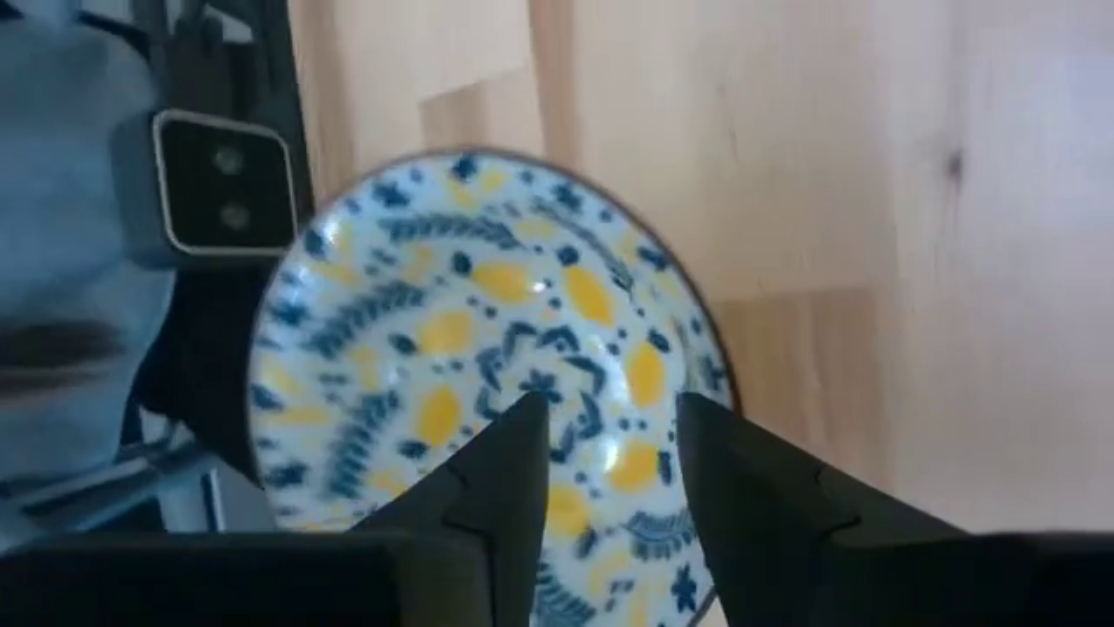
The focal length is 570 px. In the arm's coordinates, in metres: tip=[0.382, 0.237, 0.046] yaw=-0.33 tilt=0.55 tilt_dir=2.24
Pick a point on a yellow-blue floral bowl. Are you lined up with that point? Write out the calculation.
Yellow-blue floral bowl: pixel (575, 377)
Going straight down, the gripper lands at: (670, 385)
Offset right in the image ≈ -0.026 m
Offset up in the image ≈ 0.001 m
Image right, in the arm's axes = (cos(yaw), sin(yaw)) = (cos(-0.33), sin(-0.33)) = (0.946, -0.324)
Image up, in the arm's axes = (-sin(yaw), cos(yaw)) = (0.324, 0.946)
Move = offset right · image right + offset up · image up = -0.026 · (0.946, -0.324) + 0.001 · (0.324, 0.946) = (-0.024, 0.009) m
Target = tip + move = (0.382, 0.237) + (-0.024, 0.009) = (0.358, 0.246) m
Length of the move = √((-0.024)² + 0.009²) = 0.026 m
Lined up (within 0.02 m)? 0.026 ≥ 0.02, so no
